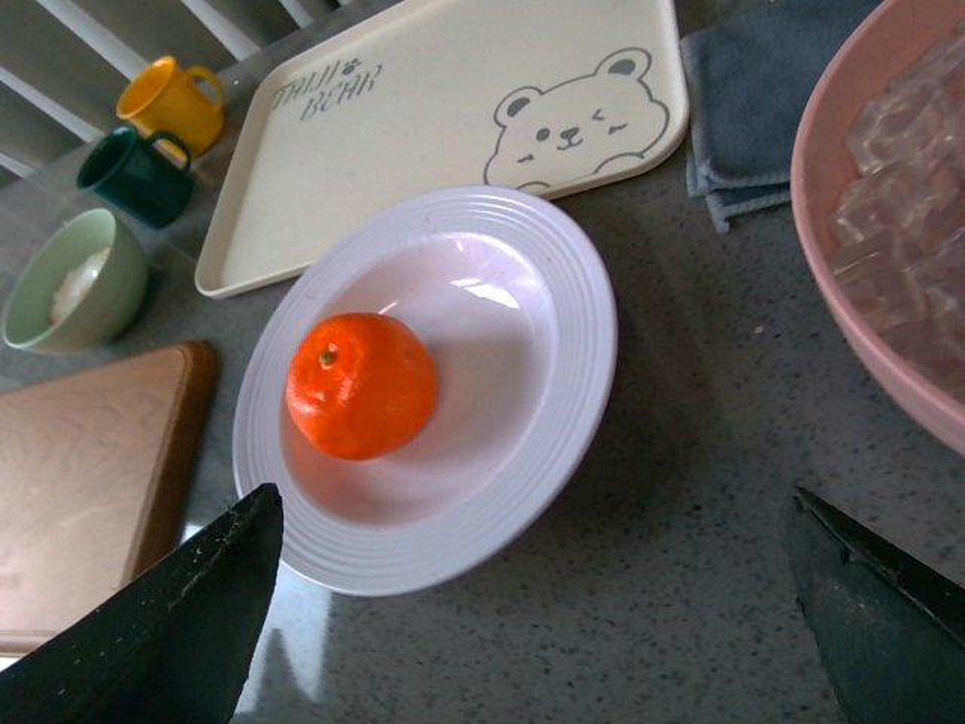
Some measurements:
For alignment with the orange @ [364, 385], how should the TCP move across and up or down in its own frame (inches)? 2.5 in left, then 2.9 in down.
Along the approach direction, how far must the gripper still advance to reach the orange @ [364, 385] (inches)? 6.2 in.
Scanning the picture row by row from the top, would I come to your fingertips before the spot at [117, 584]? Yes.
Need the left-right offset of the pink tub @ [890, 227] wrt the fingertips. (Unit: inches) 4.7 in right.
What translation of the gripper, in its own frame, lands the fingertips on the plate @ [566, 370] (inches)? 1.1 in right, then 2.4 in down, then 5.9 in forward.
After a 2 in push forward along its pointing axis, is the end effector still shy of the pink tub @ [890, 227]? Yes.
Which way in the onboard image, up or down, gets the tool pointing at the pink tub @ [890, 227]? Up.
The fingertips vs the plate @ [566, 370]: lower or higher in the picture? Lower.
